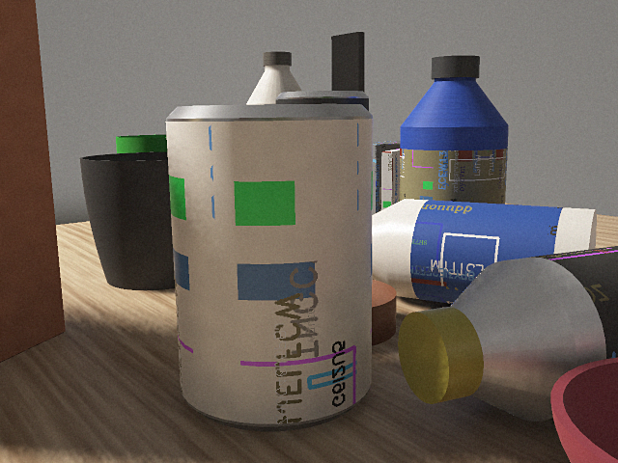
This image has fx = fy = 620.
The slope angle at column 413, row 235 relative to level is 63 deg.
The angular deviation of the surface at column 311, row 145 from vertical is 0 deg.
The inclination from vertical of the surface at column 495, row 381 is 18 deg.
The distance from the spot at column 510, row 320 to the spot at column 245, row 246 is 0.09m.
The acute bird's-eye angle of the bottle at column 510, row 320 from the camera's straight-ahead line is 67 deg.
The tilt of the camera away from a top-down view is 79 deg.
